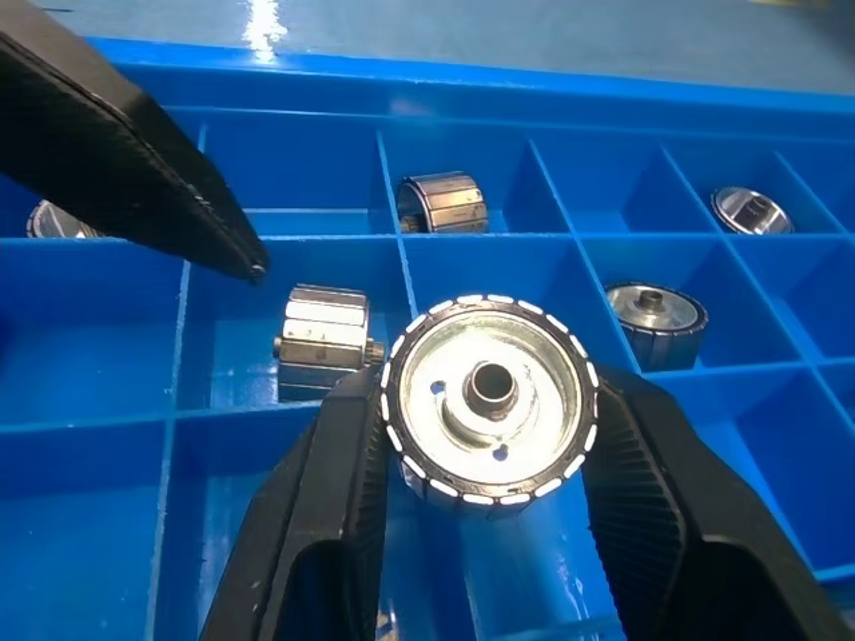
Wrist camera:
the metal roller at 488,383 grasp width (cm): 3.5
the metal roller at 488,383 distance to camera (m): 0.086
